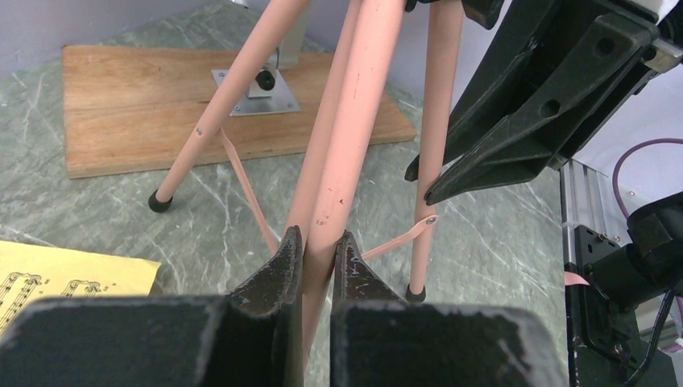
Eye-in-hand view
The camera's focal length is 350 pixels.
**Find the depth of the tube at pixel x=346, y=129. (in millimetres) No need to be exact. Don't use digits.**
one hundred fourteen millimetres

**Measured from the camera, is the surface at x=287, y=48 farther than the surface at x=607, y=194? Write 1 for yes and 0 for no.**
0

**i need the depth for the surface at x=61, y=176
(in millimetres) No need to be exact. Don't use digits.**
three hundred thirty-five millimetres

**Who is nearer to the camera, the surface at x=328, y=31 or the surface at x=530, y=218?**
the surface at x=530, y=218

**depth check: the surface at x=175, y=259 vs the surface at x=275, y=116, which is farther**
the surface at x=275, y=116

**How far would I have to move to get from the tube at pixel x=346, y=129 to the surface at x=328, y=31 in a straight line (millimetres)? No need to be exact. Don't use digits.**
six hundred thirty-six millimetres

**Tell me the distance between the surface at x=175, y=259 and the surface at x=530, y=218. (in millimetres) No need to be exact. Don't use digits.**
four hundred sixty-nine millimetres

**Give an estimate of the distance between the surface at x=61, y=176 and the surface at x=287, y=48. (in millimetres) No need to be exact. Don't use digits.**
two hundred eighty-four millimetres

